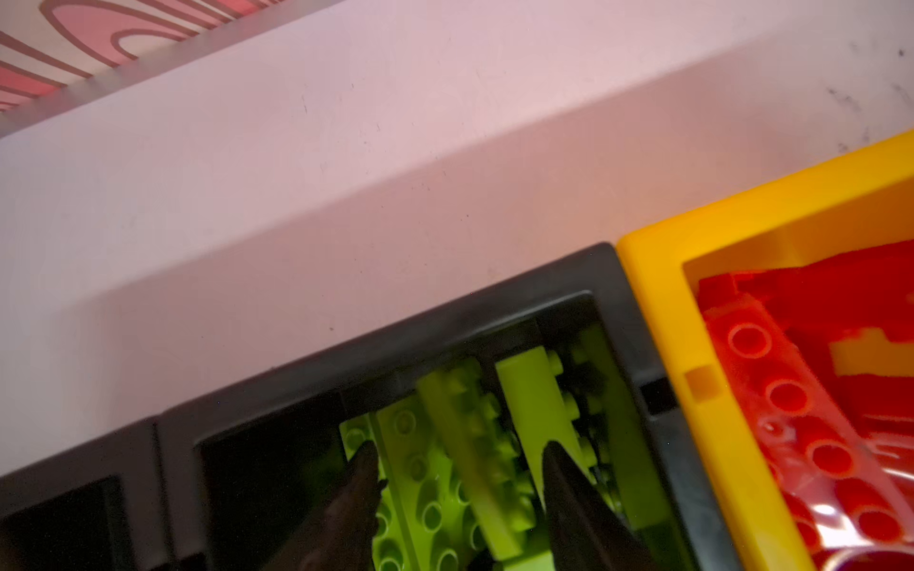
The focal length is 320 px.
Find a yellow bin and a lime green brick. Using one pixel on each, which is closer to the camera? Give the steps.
Yellow bin: at (719, 231), depth ~ 7.6 cm
Lime green brick: at (483, 450), depth ~ 11.5 cm
Comparison: 7.6 < 11.5
Closer: yellow bin
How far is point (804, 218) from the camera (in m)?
0.077
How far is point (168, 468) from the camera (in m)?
0.076
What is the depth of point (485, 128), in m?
0.170
